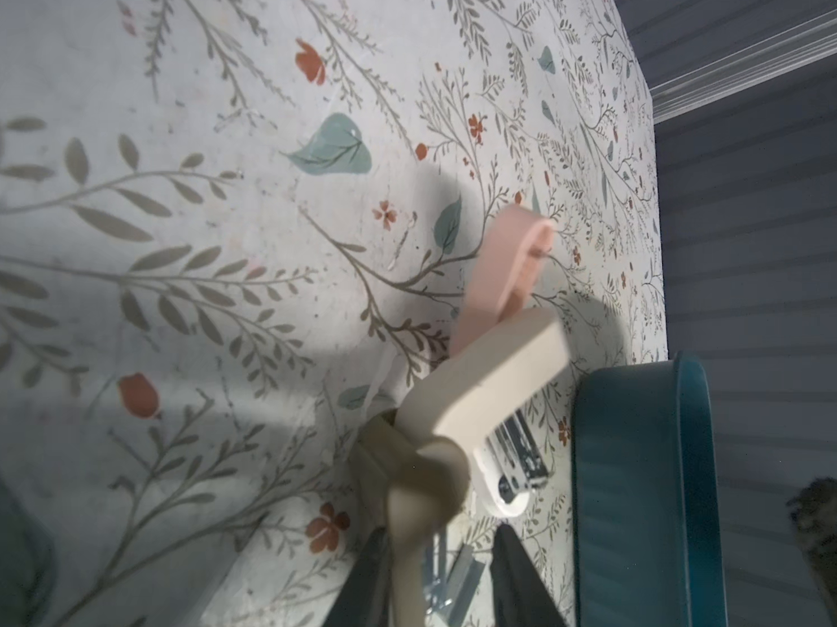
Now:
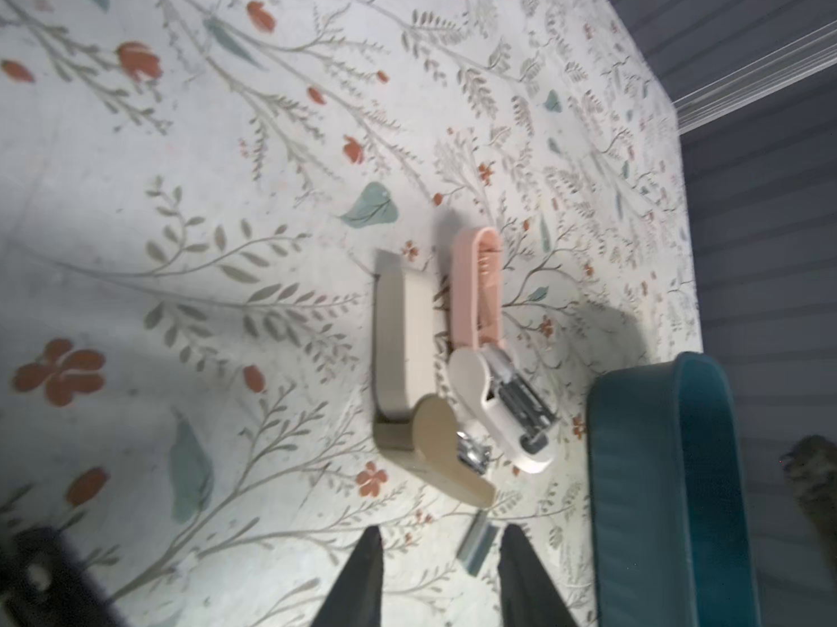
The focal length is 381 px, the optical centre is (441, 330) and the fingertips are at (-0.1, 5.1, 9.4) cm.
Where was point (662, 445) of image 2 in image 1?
[658, 453]
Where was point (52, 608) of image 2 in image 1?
out of view
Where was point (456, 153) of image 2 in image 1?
[444, 96]
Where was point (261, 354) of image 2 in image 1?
[153, 356]
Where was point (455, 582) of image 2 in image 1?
out of view
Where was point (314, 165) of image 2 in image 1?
[250, 72]
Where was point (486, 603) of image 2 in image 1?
out of view
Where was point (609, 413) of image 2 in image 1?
[597, 417]
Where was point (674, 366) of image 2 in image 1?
[673, 368]
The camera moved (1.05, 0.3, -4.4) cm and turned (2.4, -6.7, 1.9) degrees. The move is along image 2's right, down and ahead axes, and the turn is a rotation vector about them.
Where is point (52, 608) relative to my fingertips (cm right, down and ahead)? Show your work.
In image 1: out of view, so can't triangulate
Depth by eye ≈ 9.0 cm
Right of the camera ≈ -9.2 cm
Down from the camera ≈ 6.1 cm
Offset = (right, down, depth) - fingertips = (-9.2, 6.1, 9.0) - (-0.1, 5.1, 9.4) = (-9.1, 1.0, -0.4) cm
Between the fingers? no
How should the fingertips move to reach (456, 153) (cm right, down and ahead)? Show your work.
In image 1: (444, 96)
Lens distortion: small
Without the rotation = (444, 96) rotated by (-2.4, 6.7, -1.9) degrees = (481, 115)
Shift in y = 115 - 153 = -38 px
Pixels from centre = 115 - 330 = -215 px
Depth = (focal length · move down - pixels from centre · move ahead) / shift = (381 · 0.3 - (-215) · (-4.4)) / (-38) = (114.3 - 946) / (-38) = -831.7 / (-38) = 21.9 cm
Right of the camera ≈ 0.9 cm
Down from the camera ≈ -9.5 cm
Offset = (right, down, depth) - fingertips = (0.9, -9.5, 21.9) - (-0.1, 5.1, 9.4) = (1.0, -14.6, 12.5) cm
Between the fingers? no
